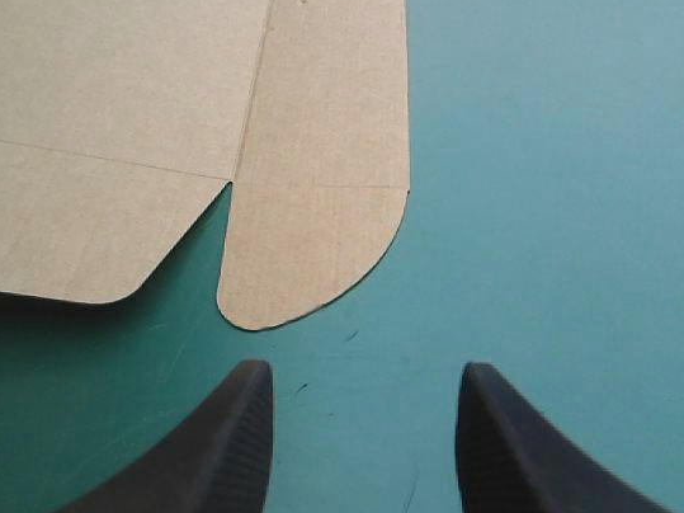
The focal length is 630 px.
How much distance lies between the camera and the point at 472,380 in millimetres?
109

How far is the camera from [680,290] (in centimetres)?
30.3

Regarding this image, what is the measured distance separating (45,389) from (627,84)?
371 millimetres

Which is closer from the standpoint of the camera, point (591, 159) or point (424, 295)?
point (424, 295)

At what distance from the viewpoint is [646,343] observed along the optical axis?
28.6cm

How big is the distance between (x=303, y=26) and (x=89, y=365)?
10.78 inches

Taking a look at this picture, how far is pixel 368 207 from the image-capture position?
1.109 ft

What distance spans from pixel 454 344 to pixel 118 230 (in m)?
0.17

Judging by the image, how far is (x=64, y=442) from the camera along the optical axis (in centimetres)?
26.6

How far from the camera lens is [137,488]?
0.08 meters

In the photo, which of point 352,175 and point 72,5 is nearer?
point 352,175

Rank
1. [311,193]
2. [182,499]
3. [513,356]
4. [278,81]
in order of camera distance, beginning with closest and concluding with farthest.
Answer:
[182,499] → [513,356] → [311,193] → [278,81]

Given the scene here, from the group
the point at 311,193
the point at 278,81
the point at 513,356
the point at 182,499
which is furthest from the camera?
the point at 278,81

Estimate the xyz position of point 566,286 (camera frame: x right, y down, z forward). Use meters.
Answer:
(0.110, 0.015, 0.305)

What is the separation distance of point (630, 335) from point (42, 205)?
0.29 meters

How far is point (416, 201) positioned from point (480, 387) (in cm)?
24.0

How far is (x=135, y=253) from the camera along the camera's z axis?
0.31 metres

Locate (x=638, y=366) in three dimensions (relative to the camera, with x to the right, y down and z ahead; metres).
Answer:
(0.133, 0.049, 0.280)

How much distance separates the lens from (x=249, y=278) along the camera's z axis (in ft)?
1.02

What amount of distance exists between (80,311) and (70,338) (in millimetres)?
14

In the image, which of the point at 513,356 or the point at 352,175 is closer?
the point at 513,356

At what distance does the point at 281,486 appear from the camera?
0.830ft

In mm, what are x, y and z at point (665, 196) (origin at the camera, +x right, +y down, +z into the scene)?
(176, -33, 338)
